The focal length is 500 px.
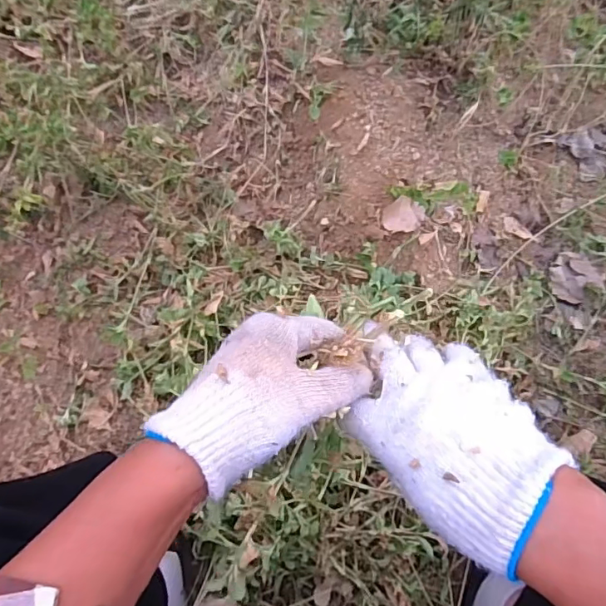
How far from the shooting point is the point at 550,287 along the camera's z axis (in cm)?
72.3

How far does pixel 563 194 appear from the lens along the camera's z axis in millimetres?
805

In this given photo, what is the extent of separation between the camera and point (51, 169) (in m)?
0.676

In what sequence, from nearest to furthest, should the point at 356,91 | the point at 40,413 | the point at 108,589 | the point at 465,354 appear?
the point at 108,589 < the point at 465,354 < the point at 40,413 < the point at 356,91

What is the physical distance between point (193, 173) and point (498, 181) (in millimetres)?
483

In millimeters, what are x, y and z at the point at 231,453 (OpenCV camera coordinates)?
(-35, 76, 259)

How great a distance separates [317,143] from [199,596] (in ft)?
2.067

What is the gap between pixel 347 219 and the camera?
70.0 centimetres

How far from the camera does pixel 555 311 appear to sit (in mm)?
718

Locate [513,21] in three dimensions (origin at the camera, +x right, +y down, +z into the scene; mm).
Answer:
(290, -389, 660)

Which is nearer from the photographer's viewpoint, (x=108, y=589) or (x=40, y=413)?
(x=108, y=589)

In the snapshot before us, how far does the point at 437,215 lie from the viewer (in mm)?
732

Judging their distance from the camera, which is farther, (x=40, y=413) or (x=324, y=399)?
(x=40, y=413)

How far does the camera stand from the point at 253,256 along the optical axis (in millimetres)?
722

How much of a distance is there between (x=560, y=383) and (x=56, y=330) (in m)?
0.704

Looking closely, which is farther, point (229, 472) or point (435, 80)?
point (435, 80)

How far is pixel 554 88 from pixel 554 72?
0.028 m

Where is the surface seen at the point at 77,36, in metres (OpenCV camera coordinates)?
(-0.319, -0.382, 0.729)

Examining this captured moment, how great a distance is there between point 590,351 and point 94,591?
68.1 cm

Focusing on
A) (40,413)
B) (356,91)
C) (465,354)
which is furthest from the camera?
(356,91)

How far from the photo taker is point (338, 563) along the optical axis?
1.824 feet

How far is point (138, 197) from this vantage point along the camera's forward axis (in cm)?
66.7

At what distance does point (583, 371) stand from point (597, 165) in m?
0.365
